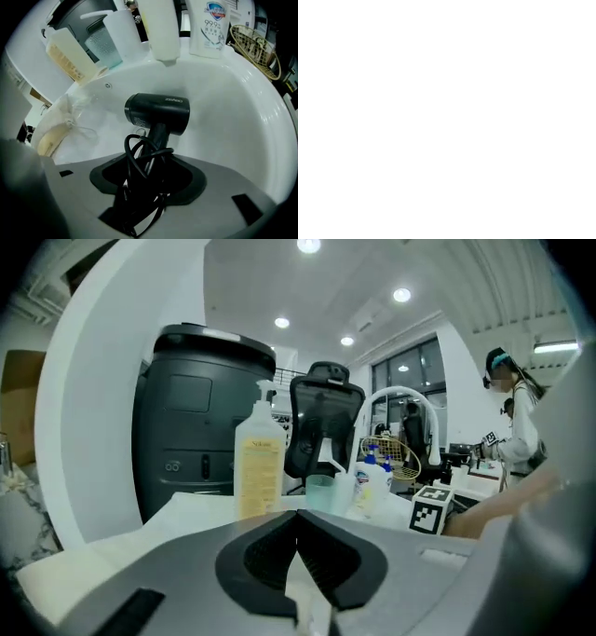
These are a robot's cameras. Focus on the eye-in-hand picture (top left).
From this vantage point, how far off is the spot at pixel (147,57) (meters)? 0.121 meters.
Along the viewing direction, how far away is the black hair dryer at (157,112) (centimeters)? 10.7 centimeters.
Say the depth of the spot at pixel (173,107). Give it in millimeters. 103 millimeters.
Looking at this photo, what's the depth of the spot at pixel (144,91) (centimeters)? 16.4 centimeters.
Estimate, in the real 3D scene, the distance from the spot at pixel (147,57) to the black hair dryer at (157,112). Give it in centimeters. 12.1 centimeters.
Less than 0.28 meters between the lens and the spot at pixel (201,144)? Yes.
